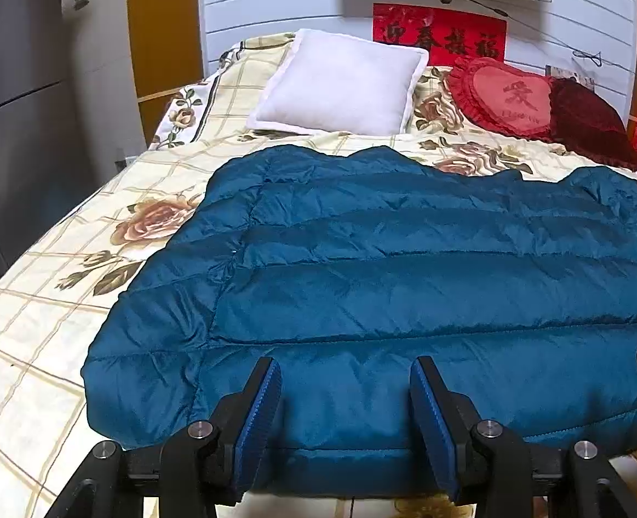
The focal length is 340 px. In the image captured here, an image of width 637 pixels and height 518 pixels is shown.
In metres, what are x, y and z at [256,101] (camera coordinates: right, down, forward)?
(-0.178, -0.437, 0.856)

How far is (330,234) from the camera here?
0.212 meters

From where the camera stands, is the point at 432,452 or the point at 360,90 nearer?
the point at 432,452

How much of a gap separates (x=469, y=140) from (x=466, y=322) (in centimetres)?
85.2

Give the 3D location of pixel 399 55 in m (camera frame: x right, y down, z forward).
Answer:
(0.210, -0.570, 0.794)

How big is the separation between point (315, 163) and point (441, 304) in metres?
0.189

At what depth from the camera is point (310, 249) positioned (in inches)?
8.17

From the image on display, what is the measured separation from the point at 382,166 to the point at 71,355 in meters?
0.335

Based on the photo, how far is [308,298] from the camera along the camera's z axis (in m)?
0.175

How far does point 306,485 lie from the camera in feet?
0.450

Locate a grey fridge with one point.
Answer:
[1,90]

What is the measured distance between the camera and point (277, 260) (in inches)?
8.21

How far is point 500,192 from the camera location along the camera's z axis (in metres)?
0.250

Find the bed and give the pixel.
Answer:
[17, 348]

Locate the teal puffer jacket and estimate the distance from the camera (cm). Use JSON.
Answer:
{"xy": [402, 282], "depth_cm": 17.0}

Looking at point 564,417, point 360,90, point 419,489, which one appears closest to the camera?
point 564,417

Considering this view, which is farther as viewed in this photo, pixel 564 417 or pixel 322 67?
pixel 322 67

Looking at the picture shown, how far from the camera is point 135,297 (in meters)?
0.187

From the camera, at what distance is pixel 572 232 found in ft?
0.613

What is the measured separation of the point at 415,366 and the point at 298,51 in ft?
3.081
